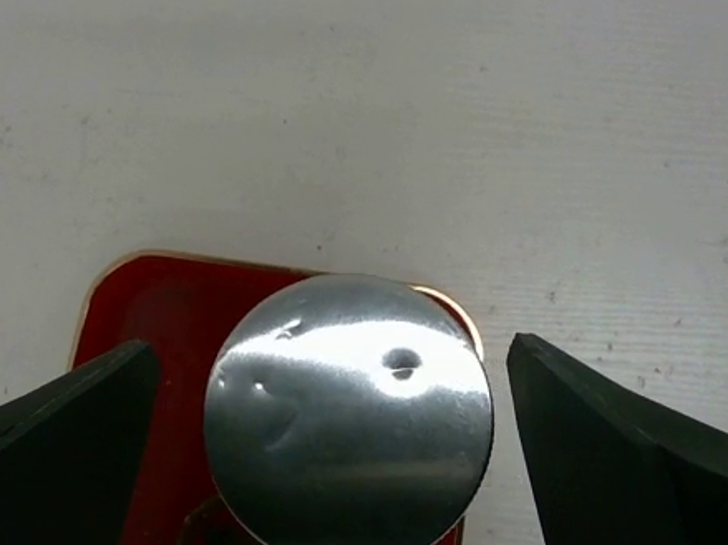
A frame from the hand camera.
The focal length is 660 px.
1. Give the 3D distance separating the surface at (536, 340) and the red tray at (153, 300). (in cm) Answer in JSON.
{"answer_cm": 19.6}
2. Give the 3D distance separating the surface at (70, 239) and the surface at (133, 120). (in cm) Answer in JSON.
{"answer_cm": 6.5}
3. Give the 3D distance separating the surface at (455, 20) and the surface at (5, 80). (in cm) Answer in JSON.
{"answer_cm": 22.7}
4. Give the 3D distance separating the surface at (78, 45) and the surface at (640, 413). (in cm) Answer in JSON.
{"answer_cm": 32.5}
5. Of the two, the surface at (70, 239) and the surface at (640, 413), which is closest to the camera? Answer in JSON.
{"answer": "surface at (640, 413)"}
